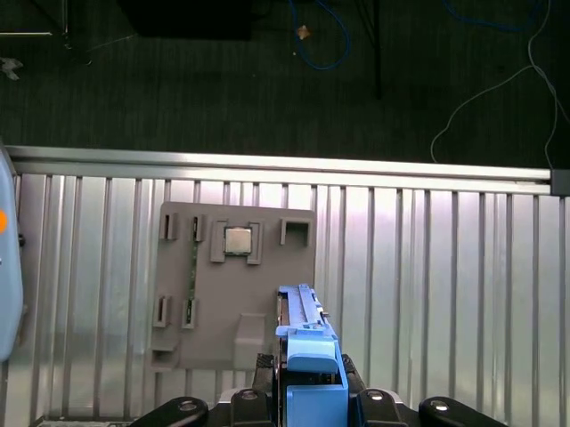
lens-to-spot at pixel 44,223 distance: 46 cm
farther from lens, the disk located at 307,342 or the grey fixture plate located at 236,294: the grey fixture plate
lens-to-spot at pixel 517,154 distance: 134 cm
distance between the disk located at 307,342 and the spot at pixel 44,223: 47 cm
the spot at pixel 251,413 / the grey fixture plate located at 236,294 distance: 37 cm
